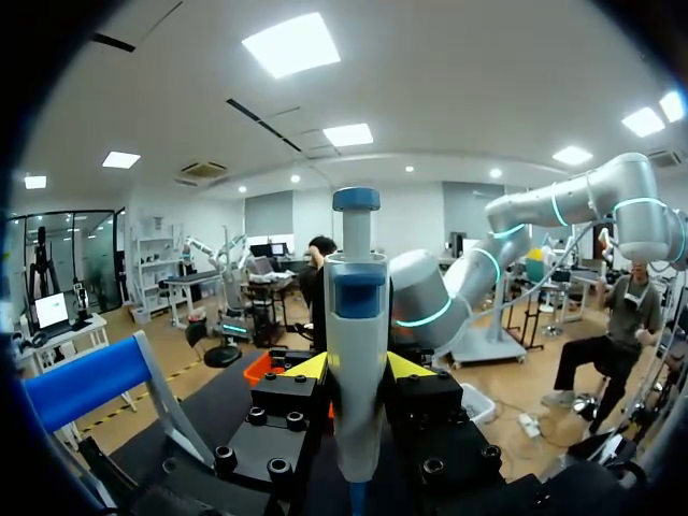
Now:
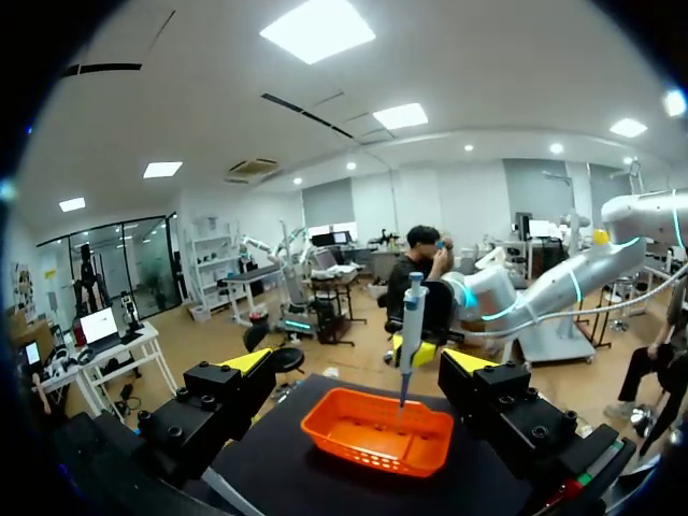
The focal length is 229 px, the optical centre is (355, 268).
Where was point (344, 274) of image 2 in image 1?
[280, 279]
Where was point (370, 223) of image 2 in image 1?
[307, 236]
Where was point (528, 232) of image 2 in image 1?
[461, 250]
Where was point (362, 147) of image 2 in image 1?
[308, 162]
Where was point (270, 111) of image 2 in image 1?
[230, 117]
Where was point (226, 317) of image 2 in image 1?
[165, 321]
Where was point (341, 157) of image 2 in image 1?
[287, 169]
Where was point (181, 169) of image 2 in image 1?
[137, 163]
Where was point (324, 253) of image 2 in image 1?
[262, 259]
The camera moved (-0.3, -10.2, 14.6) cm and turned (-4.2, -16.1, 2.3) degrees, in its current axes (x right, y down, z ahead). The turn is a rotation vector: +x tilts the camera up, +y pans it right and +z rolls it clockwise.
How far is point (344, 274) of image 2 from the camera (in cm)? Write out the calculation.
In image 1: (280, 279)
Lens distortion: small
Corrected for the turn = (280, 279) rotated by (4.2, 16.1, -2.3) degrees = (347, 264)
Shift in y = 264 - 274 = -10 px
Pixels from centre = 264 - 268 = -4 px
Depth = (focal length * move down - pixels from centre * move ahead) / shift = (229 * (-10.2) - (-4) * 14.6) / (-10) = (-2335.8 - (-58.4)) / (-10) = -2277.4 / (-10) = 227.7 cm
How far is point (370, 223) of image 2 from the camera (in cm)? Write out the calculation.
In image 1: (307, 236)
Lens distortion: small
Corrected for the turn = (307, 236) rotated by (4.2, 16.1, -2.3) degrees = (370, 220)
Shift in y = 220 - 223 = -3 px, too small to triangulate
Estimated depth ≈ 551.0 cm
